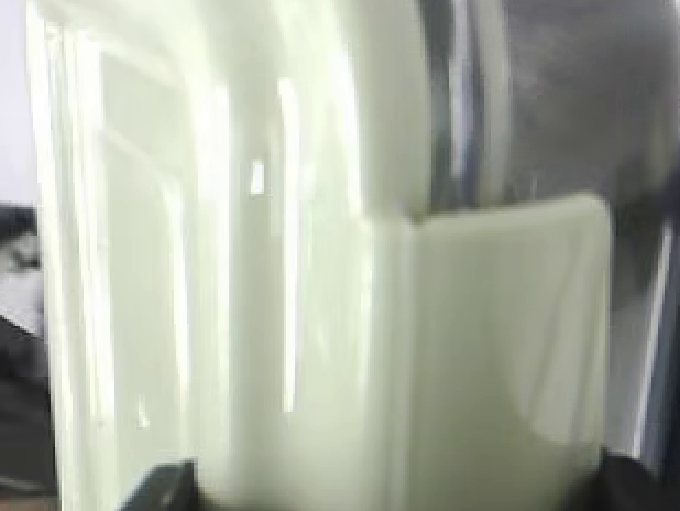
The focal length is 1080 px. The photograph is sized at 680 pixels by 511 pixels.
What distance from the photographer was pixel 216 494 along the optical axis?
0.343ft

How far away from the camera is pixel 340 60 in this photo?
3.41 inches

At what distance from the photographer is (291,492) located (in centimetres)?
9.5

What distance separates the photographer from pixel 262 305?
95mm

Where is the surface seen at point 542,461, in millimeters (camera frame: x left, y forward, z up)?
(-18, 93, -18)

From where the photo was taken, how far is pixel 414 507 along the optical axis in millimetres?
90

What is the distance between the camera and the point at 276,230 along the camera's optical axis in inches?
3.66

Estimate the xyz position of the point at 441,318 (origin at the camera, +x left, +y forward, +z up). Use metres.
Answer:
(-0.008, 0.086, -0.005)

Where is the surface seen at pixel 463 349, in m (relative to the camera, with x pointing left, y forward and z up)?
(-0.010, 0.087, -0.008)

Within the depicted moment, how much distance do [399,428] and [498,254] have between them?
16 millimetres

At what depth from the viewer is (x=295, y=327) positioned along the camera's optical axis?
0.09 m

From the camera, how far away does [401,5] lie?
0.09 m

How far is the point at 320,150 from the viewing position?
0.290 feet
